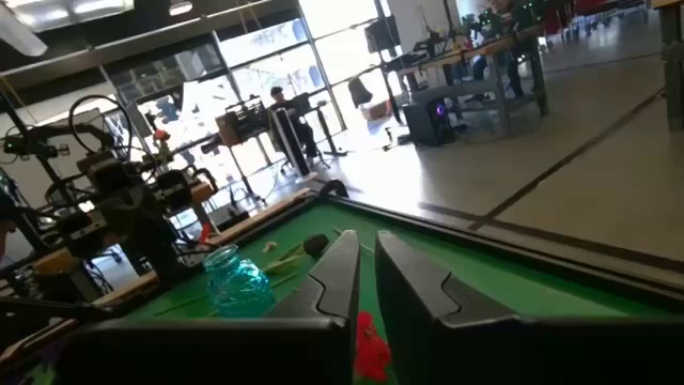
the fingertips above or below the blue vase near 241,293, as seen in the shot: above
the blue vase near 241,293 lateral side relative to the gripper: left
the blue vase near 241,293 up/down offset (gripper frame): down by 20 centimetres
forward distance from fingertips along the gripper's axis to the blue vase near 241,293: 24 centimetres
